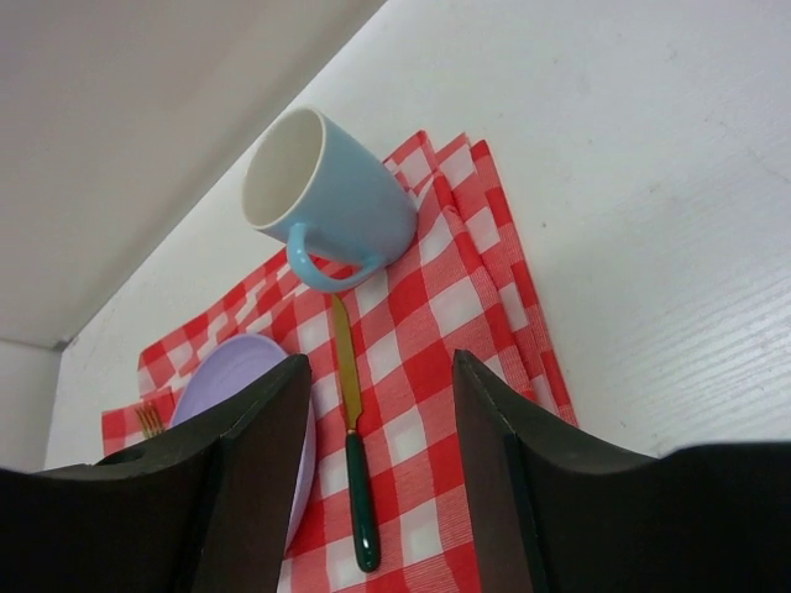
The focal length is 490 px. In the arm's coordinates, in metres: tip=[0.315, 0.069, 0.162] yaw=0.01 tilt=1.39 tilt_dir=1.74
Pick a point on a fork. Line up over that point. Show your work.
Fork: at (146, 413)
Going straight down, the gripper lands at: (570, 428)
Gap right in the image ≈ -0.414 m
Gap up in the image ≈ 0.064 m
Image right, in the arm's axes = (cos(yaw), sin(yaw)) = (cos(0.01), sin(0.01)) = (1.000, 0.010)
Image up, in the arm's axes = (-sin(yaw), cos(yaw)) = (-0.010, 1.000)
Move = gap right × image right + gap up × image up = -0.414 × (1.000, 0.010) + 0.064 × (-0.010, 1.000) = (-0.415, 0.060) m
Goal = tip + move = (0.315, 0.069) + (-0.415, 0.060) = (-0.100, 0.129) m
Distance to move = √((-0.415)² + 0.060²) = 0.419 m
Lined up before the move (within 0.02 m)? 0.419 ≥ 0.02, so no
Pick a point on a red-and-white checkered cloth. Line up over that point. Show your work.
Red-and-white checkered cloth: at (460, 290)
Going straight down, the gripper lands at: (570, 428)
Gap right in the image ≈ -0.048 m
Gap up in the image ≈ 0.086 m
Image right, in the arm's axes = (cos(yaw), sin(yaw)) = (cos(0.01), sin(0.01)) = (1.000, 0.010)
Image up, in the arm's axes = (-sin(yaw), cos(yaw)) = (-0.010, 1.000)
Move = gap right × image right + gap up × image up = -0.048 × (1.000, 0.010) + 0.086 × (-0.010, 1.000) = (-0.049, 0.086) m
Goal = tip + move = (0.315, 0.069) + (-0.049, 0.086) = (0.266, 0.155) m
Distance to move = √((-0.049)² + 0.086²) = 0.099 m
Lined up before the move (within 0.02 m)? 0.099 ≥ 0.02, so no
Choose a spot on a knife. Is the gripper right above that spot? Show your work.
Knife: at (363, 519)
Going straight down, the gripper lands at: (570, 428)
Gap right in the image ≈ -0.128 m
Gap up in the image ≈ -0.039 m
Image right, in the arm's axes = (cos(yaw), sin(yaw)) = (cos(0.01), sin(0.01)) = (1.000, 0.010)
Image up, in the arm's axes = (-sin(yaw), cos(yaw)) = (-0.010, 1.000)
Move = gap right × image right + gap up × image up = -0.128 × (1.000, 0.010) + (-0.039) × (-0.010, 1.000) = (-0.128, -0.040) m
Goal = tip + move = (0.315, 0.069) + (-0.128, -0.040) = (0.187, 0.029) m
Distance to move = √((-0.128)² + (-0.040)²) = 0.134 m
Lined up (within 0.02 m)? 0.134 ≥ 0.02, so no
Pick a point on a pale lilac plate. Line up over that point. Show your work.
Pale lilac plate: at (242, 357)
Going straight down, the gripper lands at: (570, 428)
Gap right in the image ≈ -0.267 m
Gap up in the image ≈ 0.093 m
Image right, in the arm's axes = (cos(yaw), sin(yaw)) = (cos(0.01), sin(0.01)) = (1.000, 0.010)
Image up, in the arm's axes = (-sin(yaw), cos(yaw)) = (-0.010, 1.000)
Move = gap right × image right + gap up × image up = -0.267 × (1.000, 0.010) + 0.093 × (-0.010, 1.000) = (-0.268, 0.090) m
Goal = tip + move = (0.315, 0.069) + (-0.268, 0.090) = (0.047, 0.159) m
Distance to move = √((-0.268)² + 0.090²) = 0.283 m
Lined up before the move (within 0.02 m)? 0.283 ≥ 0.02, so no
